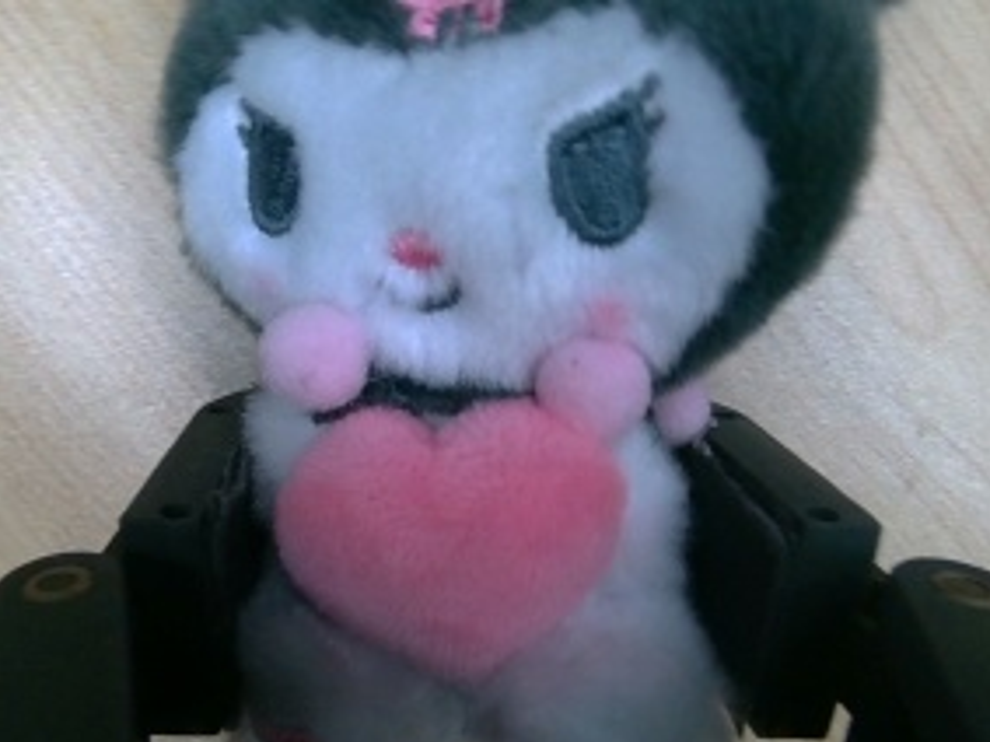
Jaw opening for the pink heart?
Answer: 3.0 cm
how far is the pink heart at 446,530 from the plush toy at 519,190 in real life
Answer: 3.2 cm
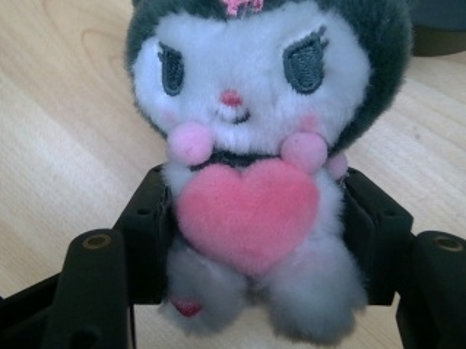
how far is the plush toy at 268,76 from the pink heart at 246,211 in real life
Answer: 3.1 cm
